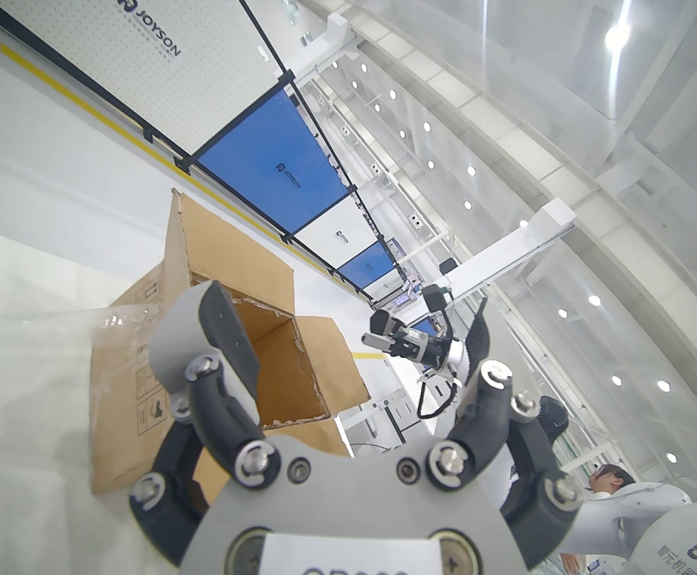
How far is the point at (x=145, y=174) from the point at (x=377, y=17), in m? Return JSON. Answer: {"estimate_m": 11.85}
how far behind the point at (x=104, y=104), depth-wise, is the point at (x=219, y=130), in m? Return JSON. Answer: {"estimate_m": 0.48}
Compute the depth of the point at (x=417, y=200) in camera coordinates. Report lengths in m. Return JSON. Answer: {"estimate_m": 9.27}
Distance from camera: which is greater, the point at (x=594, y=111) or the point at (x=145, y=174)? Return JSON. Answer: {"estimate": "point at (x=594, y=111)"}
Let me know the depth of the point at (x=349, y=260). Report lengths in m. Return JSON. Answer: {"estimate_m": 4.66}
depth from camera for the point at (x=377, y=17)
Report lengths in m. Return JSON. Answer: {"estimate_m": 8.84}
